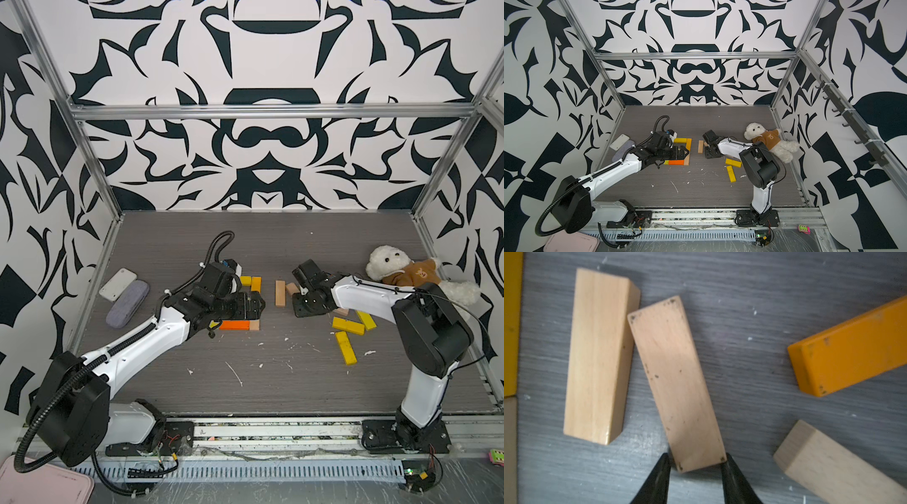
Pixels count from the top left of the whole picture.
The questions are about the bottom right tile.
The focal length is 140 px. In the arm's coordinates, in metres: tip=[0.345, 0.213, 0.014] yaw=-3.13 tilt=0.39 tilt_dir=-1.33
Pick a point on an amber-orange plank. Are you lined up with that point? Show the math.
Amber-orange plank: at (852, 348)
Going straight down, the gripper lands at: (700, 459)
Error right in the picture: about 0.076 m
Error up in the picture: about 0.067 m
Picture right, in the arm's axes = (cos(yaw), sin(yaw)) = (cos(-3.13), sin(-3.13)) = (-1.000, -0.012)
Picture up, in the arm's axes = (-sin(yaw), cos(yaw)) = (0.012, -1.000)
Move = error right * picture right + error up * picture up = 0.076 * (-1.000, -0.012) + 0.067 * (0.012, -1.000) = (-0.075, -0.068) m
Target = tip + move = (0.345, 0.213) + (-0.075, -0.068) = (0.270, 0.145) m
Length of the move = sqrt((-0.075)^2 + (-0.068)^2) = 0.101 m
Lined up (within 0.02 m)? 0.101 >= 0.02, so no
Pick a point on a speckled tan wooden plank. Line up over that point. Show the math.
Speckled tan wooden plank: at (678, 382)
Going straight down, the gripper lands at: (700, 459)
Error right in the picture: about -0.011 m
Error up in the picture: about 0.050 m
Picture right, in the arm's axes = (cos(yaw), sin(yaw)) = (cos(-3.13), sin(-3.13)) = (-1.000, -0.012)
Picture up, in the arm's axes = (-sin(yaw), cos(yaw)) = (0.012, -1.000)
Move = error right * picture right + error up * picture up = -0.011 * (-1.000, -0.012) + 0.050 * (0.012, -1.000) = (0.012, -0.050) m
Target = tip + move = (0.345, 0.213) + (0.012, -0.050) = (0.357, 0.163) m
Length of the move = sqrt(0.012^2 + (-0.050)^2) = 0.051 m
Lined up to begin with (within 0.02 m)? 0.051 >= 0.02, so no
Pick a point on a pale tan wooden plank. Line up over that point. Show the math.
Pale tan wooden plank: at (597, 356)
Going straight down, the gripper lands at: (700, 459)
Error right in the picture: about -0.056 m
Error up in the picture: about 0.064 m
Picture right, in the arm's axes = (cos(yaw), sin(yaw)) = (cos(-3.13), sin(-3.13)) = (-1.000, -0.012)
Picture up, in the arm's axes = (-sin(yaw), cos(yaw)) = (0.012, -1.000)
Move = error right * picture right + error up * picture up = -0.056 * (-1.000, -0.012) + 0.064 * (0.012, -1.000) = (0.057, -0.063) m
Target = tip + move = (0.345, 0.213) + (0.057, -0.063) = (0.402, 0.150) m
Length of the move = sqrt(0.057^2 + (-0.063)^2) = 0.085 m
Lined up to begin with (within 0.02 m)? 0.085 >= 0.02, so no
